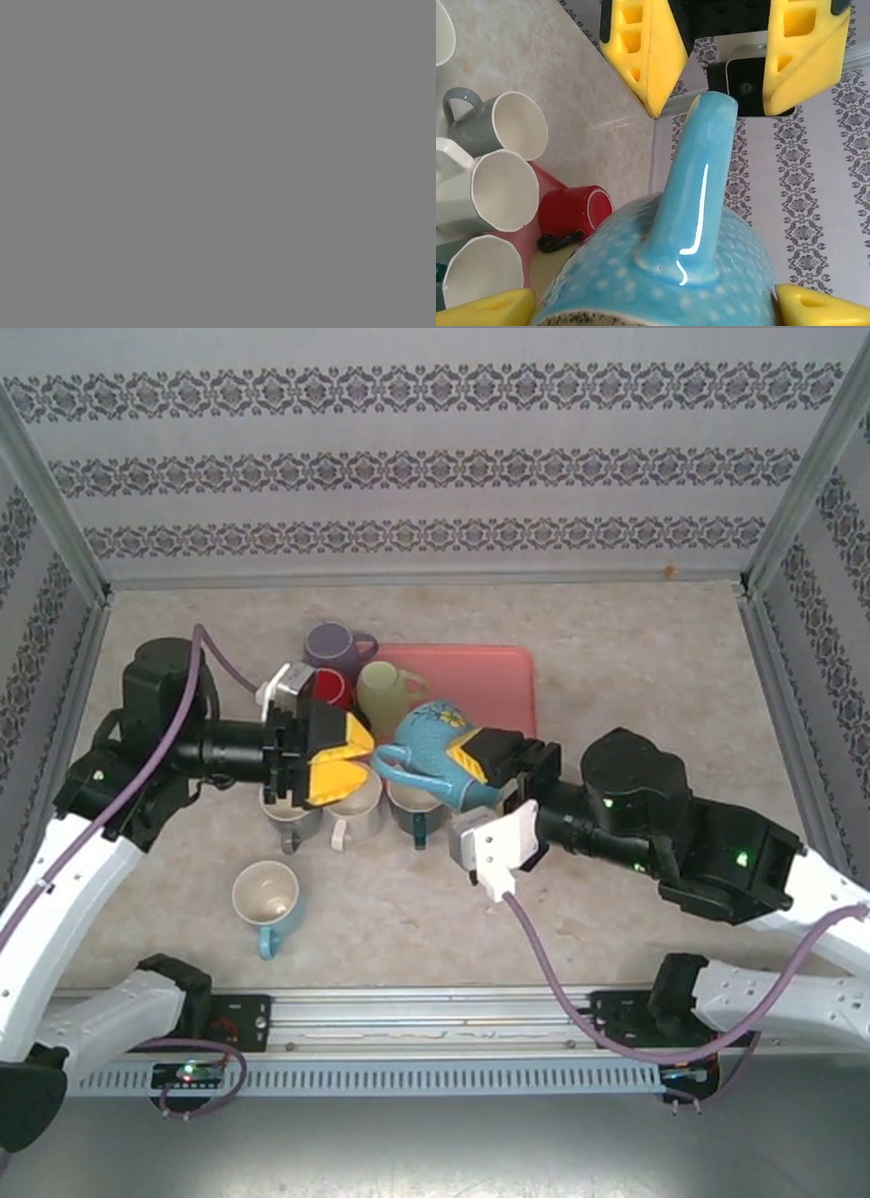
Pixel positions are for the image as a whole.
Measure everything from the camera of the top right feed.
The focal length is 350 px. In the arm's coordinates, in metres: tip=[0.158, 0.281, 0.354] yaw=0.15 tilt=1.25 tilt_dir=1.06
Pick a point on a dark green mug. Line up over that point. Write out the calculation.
Dark green mug: at (457, 272)
Spot straight below the gripper: (644, 304)
Gap right in the image: about 0.128 m, after correcting for the viewing angle (in raw pixels, the point is left of the landing spot)
Gap up in the image: about 0.038 m
Image right, in the arm's axes = (cos(yaw), sin(yaw)) = (cos(0.15), sin(0.15)) = (0.989, 0.149)
Image up, in the arm's axes = (-sin(yaw), cos(yaw)) = (-0.149, 0.989)
Move = gap right * image right + gap up * image up = 0.128 * (0.989, 0.149) + 0.038 * (-0.149, 0.989) = (0.121, 0.057) m
New position = tip + move = (0.158, 0.281) + (0.121, 0.057) = (0.279, 0.338) m
Distance to move = sqrt(0.121^2 + 0.057^2) = 0.134 m
Lined up before the move (within 0.02 m)? 0.134 >= 0.02, so no
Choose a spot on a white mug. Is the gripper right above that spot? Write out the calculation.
White mug: at (484, 190)
Spot straight below the gripper: (644, 304)
Gap right in the image: about 0.140 m, after correcting for the viewing angle (in raw pixels, the point is left of the landing spot)
Gap up in the image: about 0.126 m
Image right, in the arm's axes = (cos(yaw), sin(yaw)) = (cos(0.15), sin(0.15)) = (0.989, 0.149)
Image up, in the arm's axes = (-sin(yaw), cos(yaw)) = (-0.149, 0.989)
Move = gap right * image right + gap up * image up = 0.140 * (0.989, 0.149) + 0.126 * (-0.149, 0.989) = (0.120, 0.145) m
New position = tip + move = (0.158, 0.281) + (0.120, 0.145) = (0.278, 0.426) m
Distance to move = sqrt(0.120^2 + 0.145^2) = 0.188 m
Lined up (within 0.02 m)? 0.188 >= 0.02, so no
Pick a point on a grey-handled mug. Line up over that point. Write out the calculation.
Grey-handled mug: at (505, 122)
Spot straight below the gripper: (644, 304)
Gap right in the image: about 0.158 m, after correcting for the viewing angle (in raw pixels, the point is left of the landing spot)
Gap up in the image: about 0.222 m
Image right, in the arm's axes = (cos(yaw), sin(yaw)) = (cos(0.15), sin(0.15)) = (0.989, 0.149)
Image up, in the arm's axes = (-sin(yaw), cos(yaw)) = (-0.149, 0.989)
Move = gap right * image right + gap up * image up = 0.158 * (0.989, 0.149) + 0.222 * (-0.149, 0.989) = (0.123, 0.243) m
New position = tip + move = (0.158, 0.281) + (0.123, 0.243) = (0.281, 0.524) m
Distance to move = sqrt(0.123^2 + 0.243^2) = 0.272 m
Lined up before the move (within 0.02 m)? 0.272 >= 0.02, so no
